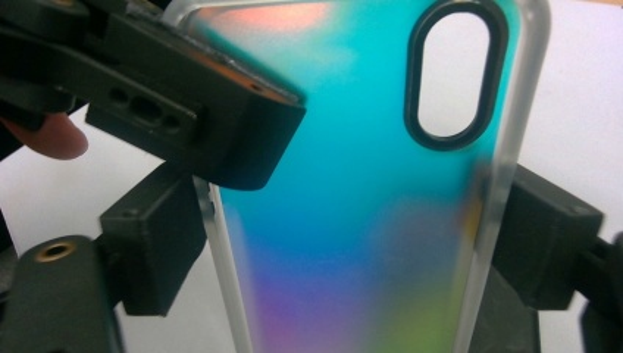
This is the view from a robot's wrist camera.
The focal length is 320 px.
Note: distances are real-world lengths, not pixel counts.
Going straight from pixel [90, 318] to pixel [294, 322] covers 6.5 centimeters.
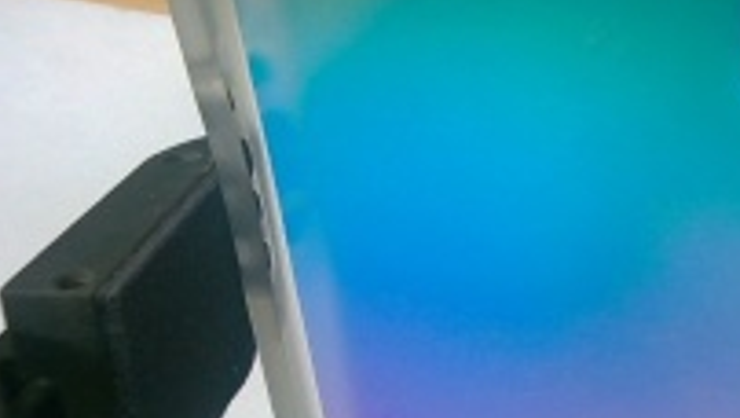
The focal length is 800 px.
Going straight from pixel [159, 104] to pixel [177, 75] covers 2.2 centimeters.
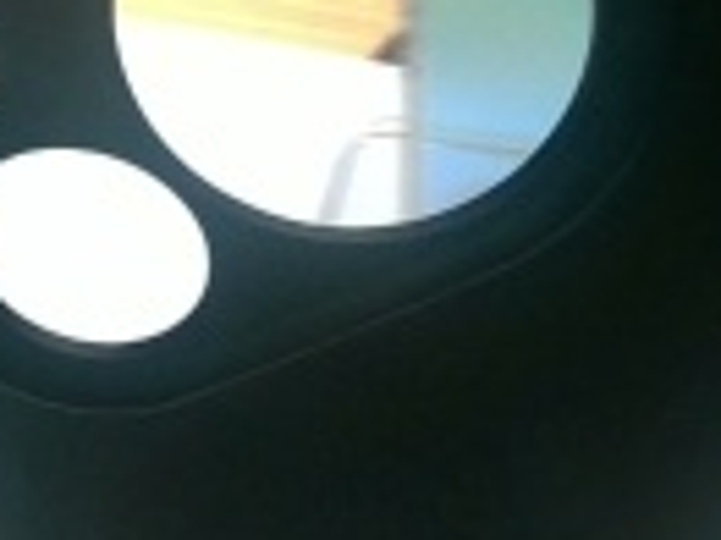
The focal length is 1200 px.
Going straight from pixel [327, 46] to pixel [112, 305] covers 12.0 centimeters.
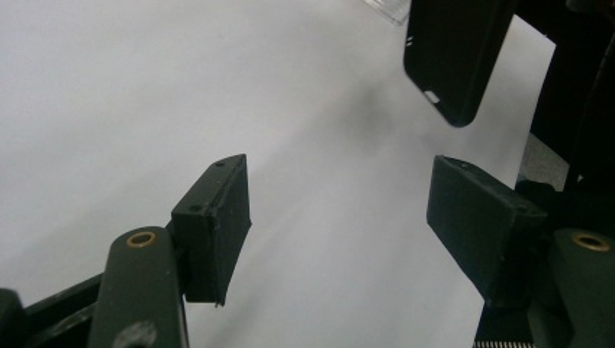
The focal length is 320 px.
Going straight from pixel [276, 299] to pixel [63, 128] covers 13.8 centimeters.
